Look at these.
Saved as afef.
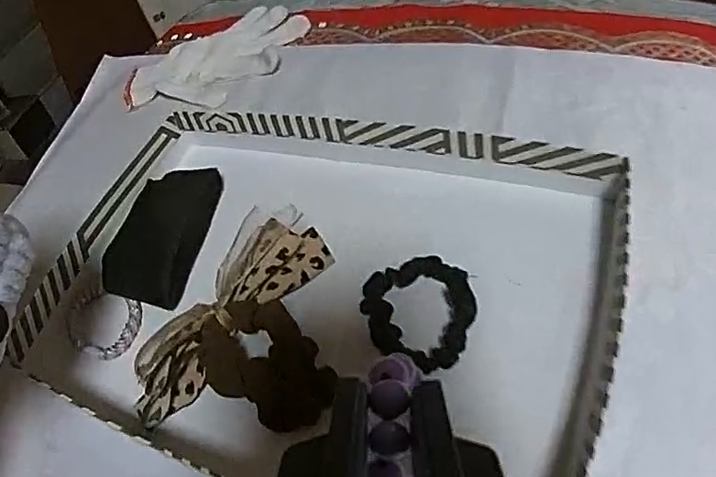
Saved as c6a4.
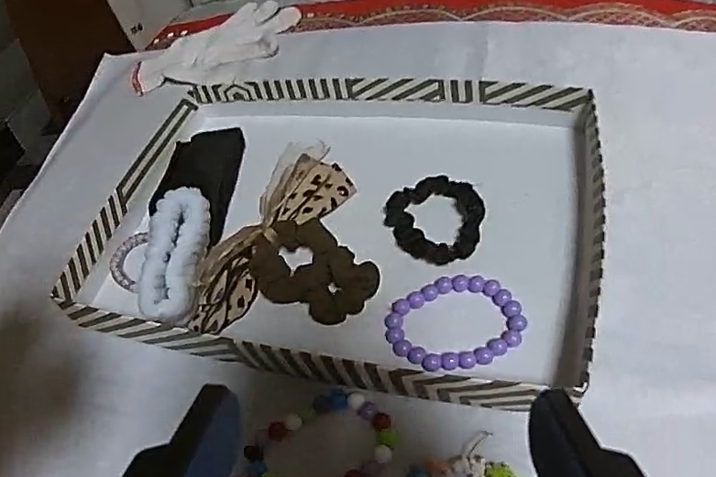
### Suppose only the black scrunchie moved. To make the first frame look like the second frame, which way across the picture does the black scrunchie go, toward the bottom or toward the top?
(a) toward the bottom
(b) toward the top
(b) toward the top

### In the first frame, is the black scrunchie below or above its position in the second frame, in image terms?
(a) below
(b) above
(a) below

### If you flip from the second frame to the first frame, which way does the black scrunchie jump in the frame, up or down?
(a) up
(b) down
(b) down

